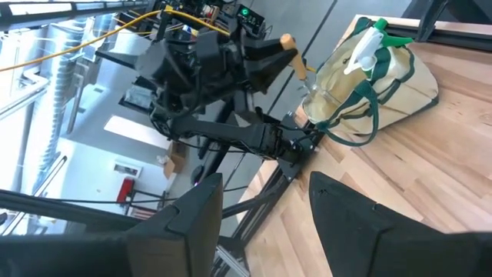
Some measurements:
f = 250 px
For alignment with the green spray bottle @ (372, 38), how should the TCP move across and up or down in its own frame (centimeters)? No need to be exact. right: 19, up: 7
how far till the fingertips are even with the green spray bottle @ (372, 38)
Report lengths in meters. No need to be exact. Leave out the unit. 0.31
